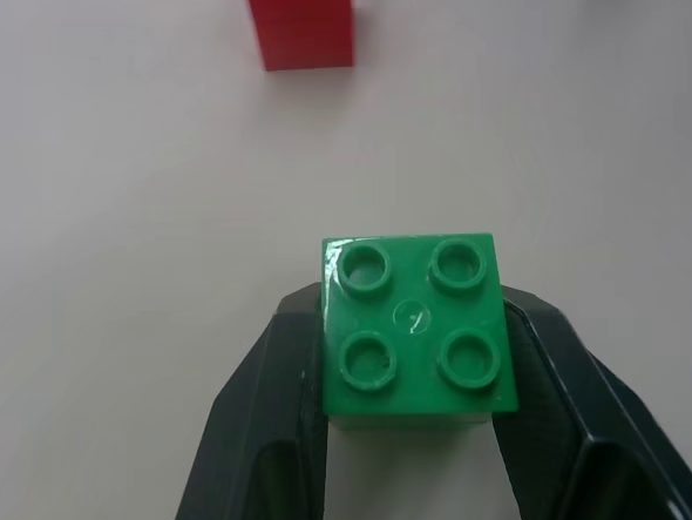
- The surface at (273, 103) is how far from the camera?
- 15.4 cm
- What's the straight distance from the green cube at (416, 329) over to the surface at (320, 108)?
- 9.7 cm
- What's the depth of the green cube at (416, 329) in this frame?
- 7.8 cm
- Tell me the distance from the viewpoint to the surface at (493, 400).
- 7.4 cm
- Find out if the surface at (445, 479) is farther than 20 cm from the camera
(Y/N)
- N
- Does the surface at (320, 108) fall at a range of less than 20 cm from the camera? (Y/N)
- Y
